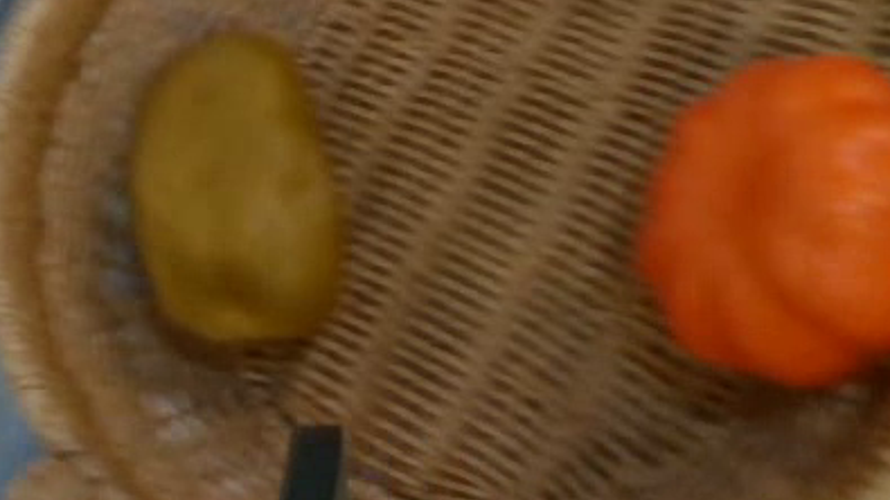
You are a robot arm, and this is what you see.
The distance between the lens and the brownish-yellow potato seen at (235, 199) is 14.3in.
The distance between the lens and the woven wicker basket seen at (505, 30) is 16.8in.
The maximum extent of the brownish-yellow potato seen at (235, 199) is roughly 3.4in.
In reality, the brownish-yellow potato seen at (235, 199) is 2.1in wide.
